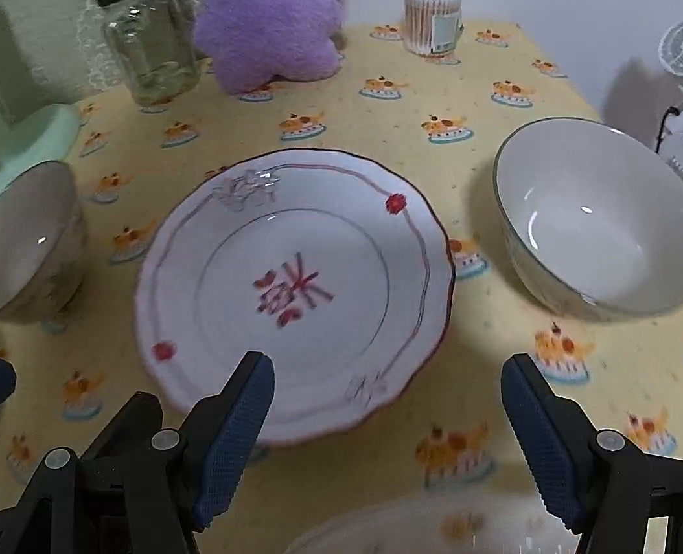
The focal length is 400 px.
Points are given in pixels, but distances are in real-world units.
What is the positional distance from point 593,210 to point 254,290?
0.696 ft

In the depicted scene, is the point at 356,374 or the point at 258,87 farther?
the point at 258,87

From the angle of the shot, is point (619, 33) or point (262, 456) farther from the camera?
point (619, 33)

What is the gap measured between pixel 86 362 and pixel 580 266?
12.74 inches

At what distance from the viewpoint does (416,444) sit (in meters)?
0.186

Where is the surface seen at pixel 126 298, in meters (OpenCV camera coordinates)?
(-0.150, 0.016, 0.249)

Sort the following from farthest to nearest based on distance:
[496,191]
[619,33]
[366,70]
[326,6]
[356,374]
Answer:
[619,33]
[366,70]
[326,6]
[356,374]
[496,191]

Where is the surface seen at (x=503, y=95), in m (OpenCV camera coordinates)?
(0.141, -0.161, 0.305)

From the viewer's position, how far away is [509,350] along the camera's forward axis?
202mm

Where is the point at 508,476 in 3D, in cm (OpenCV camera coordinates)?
(8.1, 10.2, 17.0)

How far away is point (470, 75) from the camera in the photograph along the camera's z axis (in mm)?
325

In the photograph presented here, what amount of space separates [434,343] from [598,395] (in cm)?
10.5

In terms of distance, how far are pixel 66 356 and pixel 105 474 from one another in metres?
0.216

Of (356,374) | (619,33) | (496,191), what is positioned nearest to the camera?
(496,191)

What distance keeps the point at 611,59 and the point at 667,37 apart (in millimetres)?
142

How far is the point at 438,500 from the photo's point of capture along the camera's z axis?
140mm

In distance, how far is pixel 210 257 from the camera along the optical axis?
243mm

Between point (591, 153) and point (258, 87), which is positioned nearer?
point (591, 153)

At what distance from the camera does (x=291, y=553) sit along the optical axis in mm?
136

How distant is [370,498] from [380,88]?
313mm

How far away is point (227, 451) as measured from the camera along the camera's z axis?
8.3cm

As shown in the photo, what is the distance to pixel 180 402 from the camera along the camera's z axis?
177 mm

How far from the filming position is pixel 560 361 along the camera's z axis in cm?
19.4
